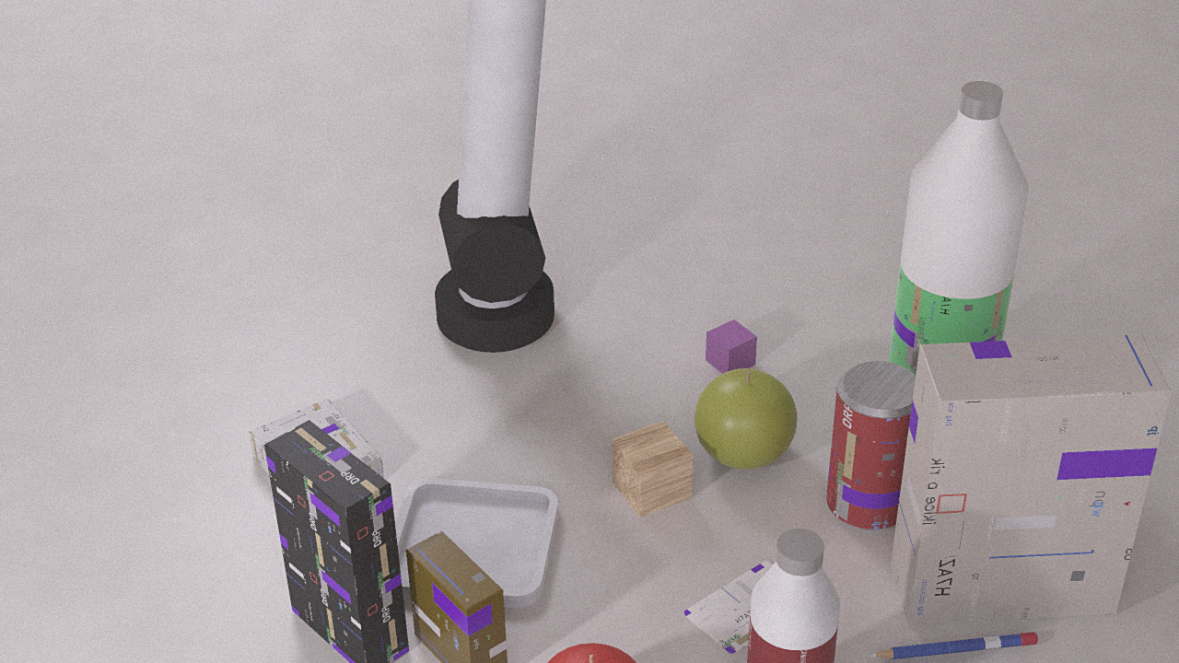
What's the camera's distance to the can near x=869, y=444?
A. 127 cm
B. 199 cm
C. 310 cm
A
Depth estimate for the block near x=652, y=469, please.
A. 71 cm
B. 132 cm
C. 38 cm
D. 21 cm
B
Based on this photo, what's the distance between the box near x=1025, y=477 and point x=894, y=344?
A. 36 cm
B. 24 cm
B
Give me the range from the camera to the box near x=1025, y=477.
A. 183 cm
B. 117 cm
B
